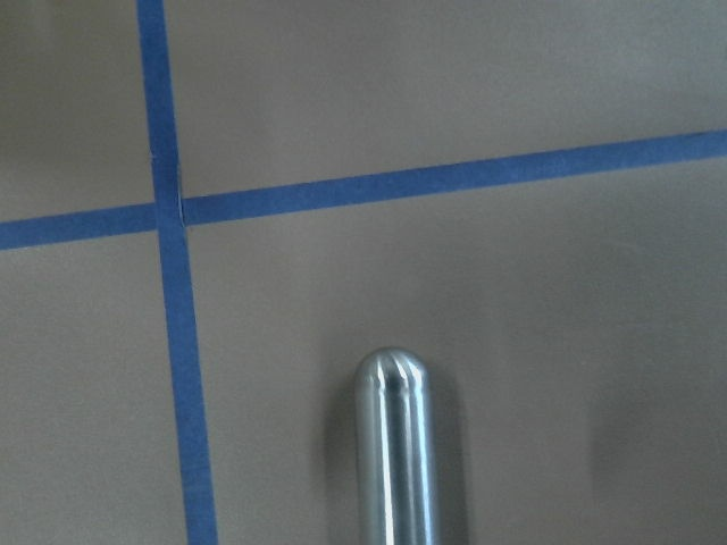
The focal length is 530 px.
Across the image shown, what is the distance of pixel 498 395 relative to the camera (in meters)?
0.18

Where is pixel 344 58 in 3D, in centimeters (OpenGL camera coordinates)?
(-0.7, 7.8, -18.9)

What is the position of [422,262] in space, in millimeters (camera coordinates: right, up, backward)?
(20, 4, -181)

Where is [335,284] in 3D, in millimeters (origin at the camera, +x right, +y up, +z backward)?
(-10, -3, -181)

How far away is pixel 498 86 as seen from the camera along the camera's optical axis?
0.19 meters

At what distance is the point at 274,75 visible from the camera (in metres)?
0.19

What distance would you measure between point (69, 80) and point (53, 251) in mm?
62

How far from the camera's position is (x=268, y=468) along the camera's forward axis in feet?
0.57

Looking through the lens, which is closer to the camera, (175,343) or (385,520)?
(385,520)

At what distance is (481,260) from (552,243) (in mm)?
25

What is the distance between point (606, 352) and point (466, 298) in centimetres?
5.0

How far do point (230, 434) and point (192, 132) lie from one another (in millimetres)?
105

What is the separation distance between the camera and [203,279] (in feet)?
0.59

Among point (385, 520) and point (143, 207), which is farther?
point (143, 207)

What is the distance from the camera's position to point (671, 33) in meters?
0.19

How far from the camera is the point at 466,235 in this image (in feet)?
0.60

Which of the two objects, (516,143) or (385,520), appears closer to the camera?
(385,520)

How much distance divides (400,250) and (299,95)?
0.07 metres

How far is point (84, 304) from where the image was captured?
0.593ft

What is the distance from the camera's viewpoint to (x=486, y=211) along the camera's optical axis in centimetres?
18.3

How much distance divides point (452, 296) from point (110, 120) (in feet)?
0.44
